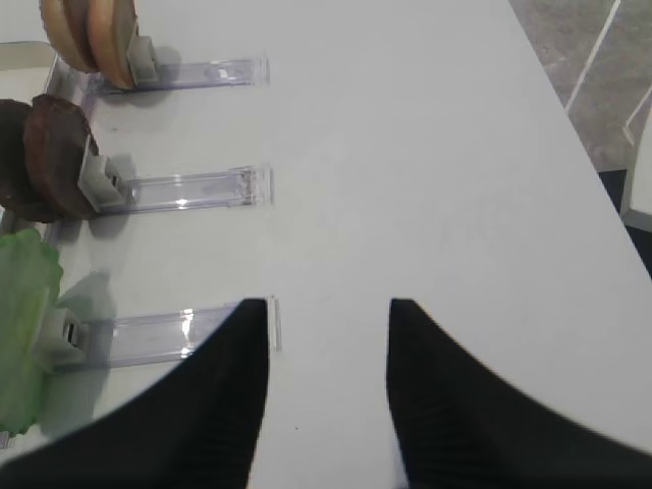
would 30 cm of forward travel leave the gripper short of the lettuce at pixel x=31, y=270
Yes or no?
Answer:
No.
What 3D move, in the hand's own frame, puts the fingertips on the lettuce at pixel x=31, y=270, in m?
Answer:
Shift 0.175 m left, 0.058 m down and 0.170 m forward.
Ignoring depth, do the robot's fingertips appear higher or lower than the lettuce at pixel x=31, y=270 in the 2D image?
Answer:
The robot's fingertips are lower in the 2D image.
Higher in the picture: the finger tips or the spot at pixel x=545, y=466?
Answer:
In the picture, the finger tips appear higher than the spot at pixel x=545, y=466.
